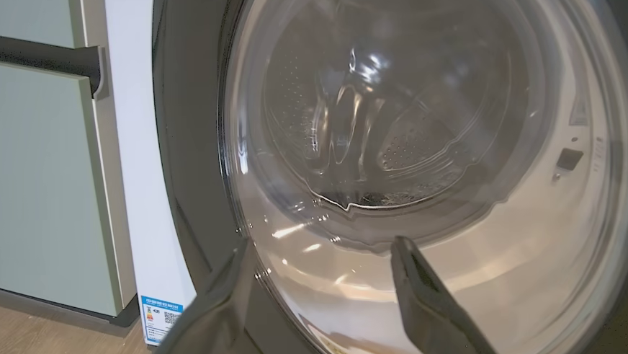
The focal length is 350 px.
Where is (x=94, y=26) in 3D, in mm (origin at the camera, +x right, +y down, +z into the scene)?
(-218, -150, 357)

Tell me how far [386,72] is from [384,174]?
0.361 feet

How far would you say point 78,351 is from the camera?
0.586 m

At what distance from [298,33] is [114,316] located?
1.753ft

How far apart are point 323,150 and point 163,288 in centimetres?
31.5

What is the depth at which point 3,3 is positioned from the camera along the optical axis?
340mm

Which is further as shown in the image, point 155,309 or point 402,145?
point 155,309

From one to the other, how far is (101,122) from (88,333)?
437 mm

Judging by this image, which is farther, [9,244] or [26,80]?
[9,244]

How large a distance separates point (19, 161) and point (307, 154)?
350 mm

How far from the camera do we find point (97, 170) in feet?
1.390

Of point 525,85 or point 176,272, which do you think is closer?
point 525,85

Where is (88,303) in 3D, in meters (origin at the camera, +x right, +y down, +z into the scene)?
(-0.354, 0.198, 0.545)

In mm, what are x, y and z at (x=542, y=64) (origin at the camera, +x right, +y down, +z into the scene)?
(202, -99, 306)

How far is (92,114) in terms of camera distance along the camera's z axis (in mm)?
393

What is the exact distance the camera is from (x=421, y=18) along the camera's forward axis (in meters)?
0.319

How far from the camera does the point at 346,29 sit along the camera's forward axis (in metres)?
0.331

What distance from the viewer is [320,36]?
33.4cm

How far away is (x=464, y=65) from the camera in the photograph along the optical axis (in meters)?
0.333

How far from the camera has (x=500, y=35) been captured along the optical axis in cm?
30.8

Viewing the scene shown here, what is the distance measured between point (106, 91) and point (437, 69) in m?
0.348
